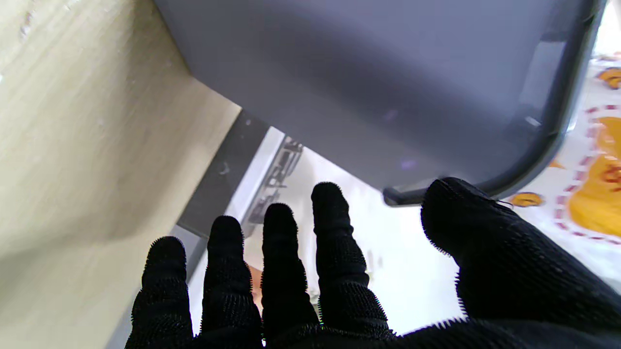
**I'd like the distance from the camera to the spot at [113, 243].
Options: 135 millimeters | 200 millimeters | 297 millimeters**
297 millimeters

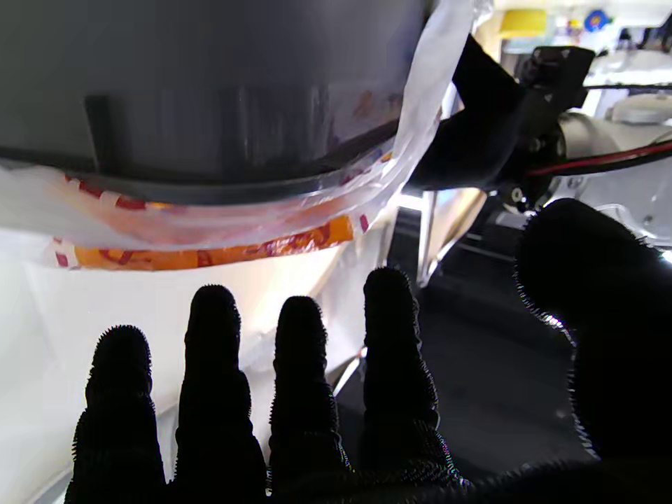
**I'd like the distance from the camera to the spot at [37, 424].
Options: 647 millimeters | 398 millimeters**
398 millimeters

